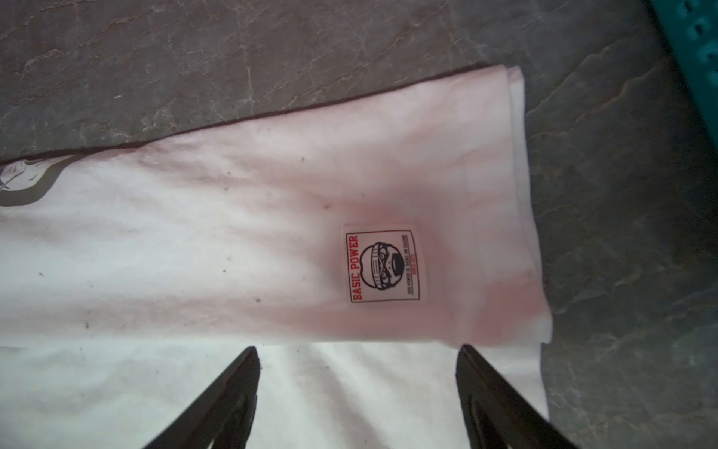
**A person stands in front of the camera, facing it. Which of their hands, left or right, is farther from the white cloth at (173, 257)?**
left

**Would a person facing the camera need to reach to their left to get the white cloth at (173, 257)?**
no

